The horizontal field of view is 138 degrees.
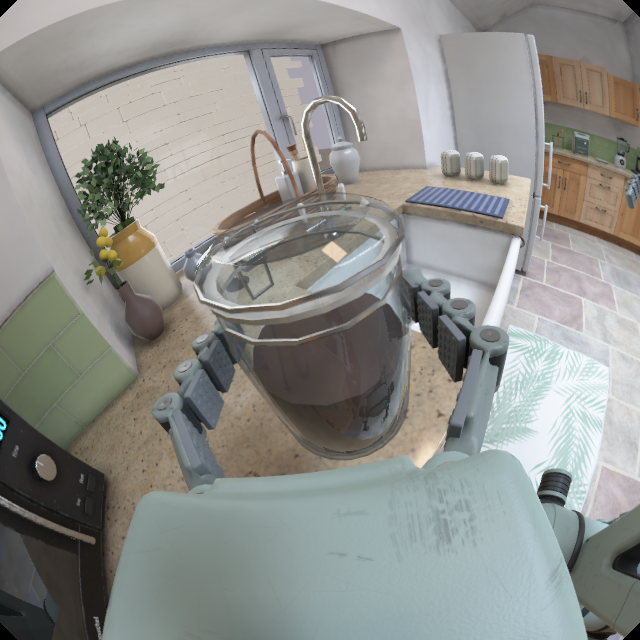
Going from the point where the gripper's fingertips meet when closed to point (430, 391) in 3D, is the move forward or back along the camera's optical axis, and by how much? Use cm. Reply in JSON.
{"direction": "forward", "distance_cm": 19.1}

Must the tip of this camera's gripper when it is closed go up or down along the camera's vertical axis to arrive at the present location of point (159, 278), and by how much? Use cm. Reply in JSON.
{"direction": "up", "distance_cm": 11.7}

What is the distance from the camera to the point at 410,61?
818 millimetres

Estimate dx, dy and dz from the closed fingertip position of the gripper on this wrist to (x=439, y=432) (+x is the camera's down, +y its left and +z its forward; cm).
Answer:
(14.6, -15.3, 14.5)

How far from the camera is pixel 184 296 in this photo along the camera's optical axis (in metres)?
0.73

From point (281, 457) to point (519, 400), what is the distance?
133.6 centimetres

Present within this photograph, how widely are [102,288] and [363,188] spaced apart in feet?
3.62

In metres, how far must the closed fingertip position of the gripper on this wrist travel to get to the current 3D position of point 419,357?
0.29

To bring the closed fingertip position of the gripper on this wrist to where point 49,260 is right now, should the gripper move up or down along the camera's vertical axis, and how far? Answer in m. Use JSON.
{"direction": "up", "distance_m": 0.109}

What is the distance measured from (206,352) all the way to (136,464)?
420 millimetres

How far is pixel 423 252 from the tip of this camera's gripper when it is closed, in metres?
0.93

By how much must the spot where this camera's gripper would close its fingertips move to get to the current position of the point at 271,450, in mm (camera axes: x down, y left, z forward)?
(183, 66, 182)

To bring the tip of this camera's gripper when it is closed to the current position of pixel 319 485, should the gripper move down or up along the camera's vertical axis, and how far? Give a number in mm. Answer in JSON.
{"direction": "down", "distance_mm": 35}

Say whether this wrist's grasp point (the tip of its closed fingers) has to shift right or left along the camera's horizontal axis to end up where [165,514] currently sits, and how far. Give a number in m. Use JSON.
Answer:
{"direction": "left", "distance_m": 0.030}

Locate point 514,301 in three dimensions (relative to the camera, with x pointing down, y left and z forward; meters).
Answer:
(-0.133, -1.398, 1.552)

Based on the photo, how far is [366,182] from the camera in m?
1.18

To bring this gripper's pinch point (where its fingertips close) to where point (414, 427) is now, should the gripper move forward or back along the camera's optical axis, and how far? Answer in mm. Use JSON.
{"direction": "forward", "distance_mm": 160}

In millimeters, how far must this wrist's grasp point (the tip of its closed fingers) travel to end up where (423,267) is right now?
958

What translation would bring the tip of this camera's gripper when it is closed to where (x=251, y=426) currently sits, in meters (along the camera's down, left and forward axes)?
(0.163, 0.102, 0.217)

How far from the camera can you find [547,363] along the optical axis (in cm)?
113.9
